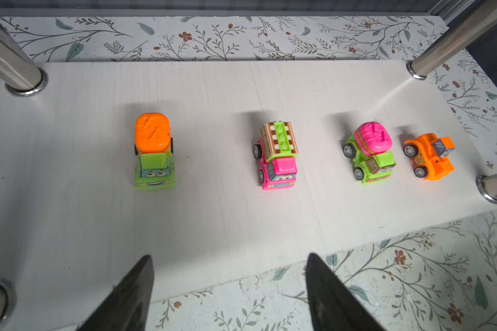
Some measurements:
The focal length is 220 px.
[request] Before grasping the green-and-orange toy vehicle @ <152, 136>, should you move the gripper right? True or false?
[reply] False.
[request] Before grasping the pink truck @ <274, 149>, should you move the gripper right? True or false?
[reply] True.
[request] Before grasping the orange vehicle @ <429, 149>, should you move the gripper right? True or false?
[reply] True.
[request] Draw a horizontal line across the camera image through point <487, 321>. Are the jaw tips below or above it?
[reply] Above.
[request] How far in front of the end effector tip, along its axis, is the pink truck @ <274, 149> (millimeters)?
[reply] 97
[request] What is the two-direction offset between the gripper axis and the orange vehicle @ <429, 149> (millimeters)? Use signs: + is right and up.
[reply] [209, -24]
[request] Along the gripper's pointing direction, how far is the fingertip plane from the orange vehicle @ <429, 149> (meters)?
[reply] 0.138
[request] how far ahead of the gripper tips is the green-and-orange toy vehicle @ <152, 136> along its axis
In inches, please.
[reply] 3.3
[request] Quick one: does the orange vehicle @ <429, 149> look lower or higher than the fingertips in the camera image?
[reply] Higher.
